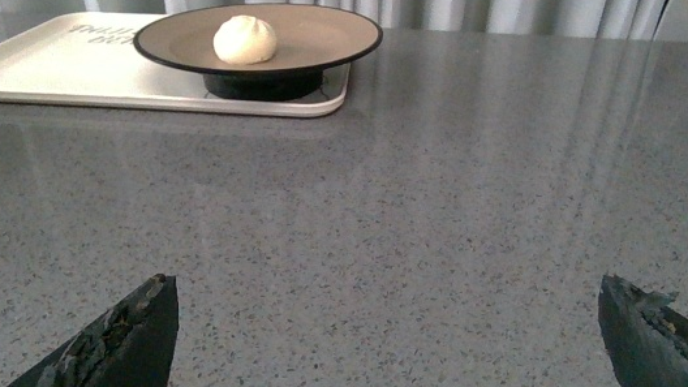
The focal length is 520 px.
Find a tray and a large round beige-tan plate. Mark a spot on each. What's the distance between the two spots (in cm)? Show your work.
Tray: at (78, 57), depth ≈ 58.1 cm
Large round beige-tan plate: at (318, 37), depth ≈ 55.6 cm
Offset in the image plane ≈ 27.1 cm
Depth offset = 58.1 − 55.6 = 2.5 cm
Total distance = √(offset in the image plane² + depth offset²) = √(27.1² + 2.5²) = 27.2 cm
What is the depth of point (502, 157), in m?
0.39
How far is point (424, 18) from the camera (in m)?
0.72
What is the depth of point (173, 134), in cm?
41.5
